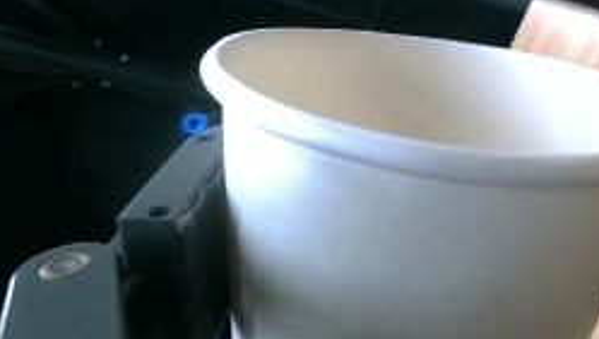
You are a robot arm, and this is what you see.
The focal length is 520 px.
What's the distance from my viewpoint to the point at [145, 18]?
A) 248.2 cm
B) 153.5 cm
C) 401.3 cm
B)

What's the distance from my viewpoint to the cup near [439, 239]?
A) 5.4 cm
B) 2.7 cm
A)

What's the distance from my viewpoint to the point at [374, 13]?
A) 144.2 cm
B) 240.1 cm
A)

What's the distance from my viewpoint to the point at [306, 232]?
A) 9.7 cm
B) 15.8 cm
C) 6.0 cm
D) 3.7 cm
C)

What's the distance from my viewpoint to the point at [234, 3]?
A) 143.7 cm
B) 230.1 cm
A)

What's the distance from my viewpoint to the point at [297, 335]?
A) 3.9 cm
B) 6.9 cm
B)

